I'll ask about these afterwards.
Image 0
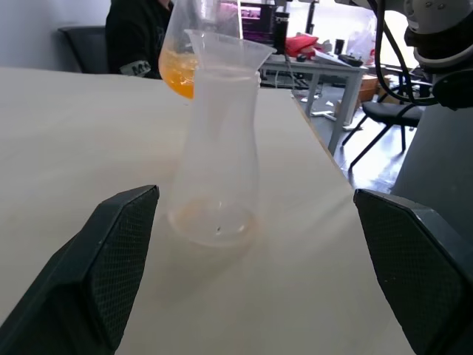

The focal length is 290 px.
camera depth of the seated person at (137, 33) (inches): 34.7
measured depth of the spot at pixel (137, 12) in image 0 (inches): 34.6
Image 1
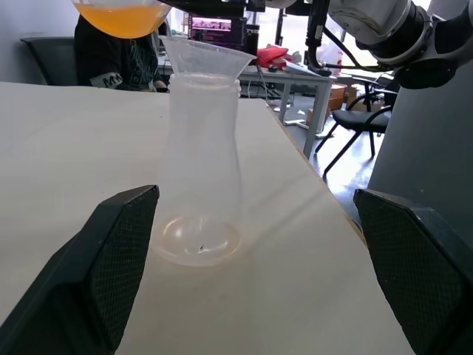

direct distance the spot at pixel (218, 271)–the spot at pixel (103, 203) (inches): 5.9
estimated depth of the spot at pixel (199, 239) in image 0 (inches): 9.0
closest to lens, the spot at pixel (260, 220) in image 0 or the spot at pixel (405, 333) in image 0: spot at pixel (405, 333) in image 0
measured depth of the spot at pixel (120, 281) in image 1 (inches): 2.7
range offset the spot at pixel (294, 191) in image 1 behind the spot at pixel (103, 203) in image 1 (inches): 10.1
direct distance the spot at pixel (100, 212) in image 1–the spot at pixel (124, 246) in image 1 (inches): 0.4
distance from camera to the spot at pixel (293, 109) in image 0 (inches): 22.7
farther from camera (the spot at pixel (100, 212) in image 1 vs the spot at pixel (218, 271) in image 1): spot at pixel (218, 271) in image 1
